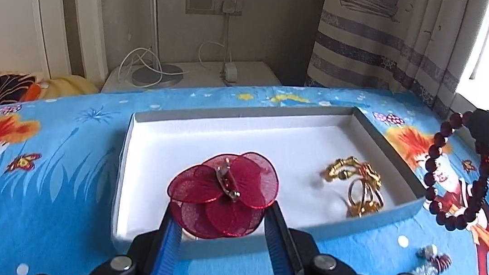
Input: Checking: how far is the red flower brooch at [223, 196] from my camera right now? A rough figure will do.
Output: Maybe 11 cm.
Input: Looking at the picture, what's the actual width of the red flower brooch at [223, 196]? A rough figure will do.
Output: 4 cm or so.
